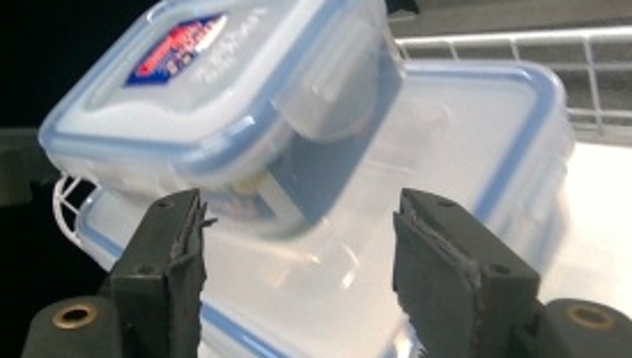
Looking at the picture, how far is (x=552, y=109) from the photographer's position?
0.158 meters

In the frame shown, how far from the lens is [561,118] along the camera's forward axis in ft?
0.526

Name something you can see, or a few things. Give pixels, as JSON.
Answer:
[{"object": "small container", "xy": [221, 88]}, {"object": "larger container", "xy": [359, 258]}]

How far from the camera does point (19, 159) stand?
196 mm

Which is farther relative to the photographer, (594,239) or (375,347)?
(594,239)

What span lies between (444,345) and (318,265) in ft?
0.249

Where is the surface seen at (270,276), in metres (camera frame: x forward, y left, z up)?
(0.160, 0.015, -0.032)

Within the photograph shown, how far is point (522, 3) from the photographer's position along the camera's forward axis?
1928mm

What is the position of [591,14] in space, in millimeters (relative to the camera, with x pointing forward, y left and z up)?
(1723, -872, 523)

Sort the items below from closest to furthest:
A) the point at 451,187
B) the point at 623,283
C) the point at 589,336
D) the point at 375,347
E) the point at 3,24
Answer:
1. the point at 589,336
2. the point at 375,347
3. the point at 451,187
4. the point at 623,283
5. the point at 3,24

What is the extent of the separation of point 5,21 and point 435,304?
1201 mm

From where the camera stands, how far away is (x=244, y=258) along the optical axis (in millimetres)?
171

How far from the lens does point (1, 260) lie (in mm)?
1040

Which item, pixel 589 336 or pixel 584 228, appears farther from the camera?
pixel 584 228

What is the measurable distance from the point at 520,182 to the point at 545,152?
1.4cm

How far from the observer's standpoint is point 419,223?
92mm

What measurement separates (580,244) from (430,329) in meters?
0.136

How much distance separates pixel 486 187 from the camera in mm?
151
